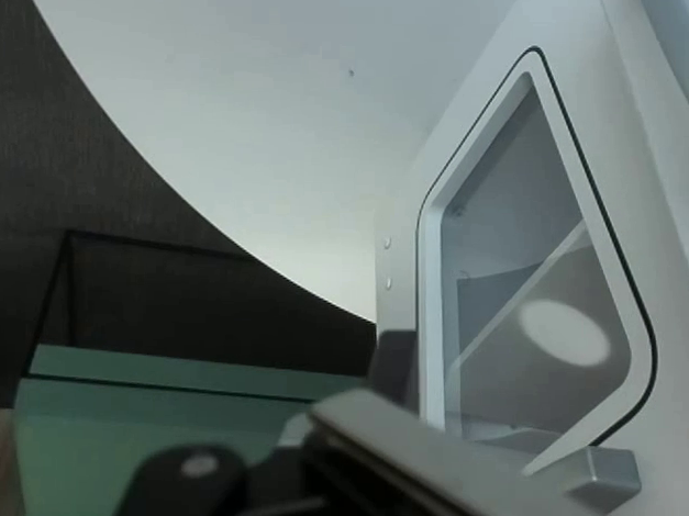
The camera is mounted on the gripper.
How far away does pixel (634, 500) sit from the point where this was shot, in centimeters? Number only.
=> 22.9
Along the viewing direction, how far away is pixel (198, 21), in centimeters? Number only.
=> 49.7
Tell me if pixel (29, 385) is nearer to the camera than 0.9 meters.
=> Nope
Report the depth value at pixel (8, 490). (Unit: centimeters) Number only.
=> 218.3
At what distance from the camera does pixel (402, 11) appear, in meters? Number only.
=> 0.482
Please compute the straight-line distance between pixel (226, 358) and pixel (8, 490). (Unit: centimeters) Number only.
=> 61.8
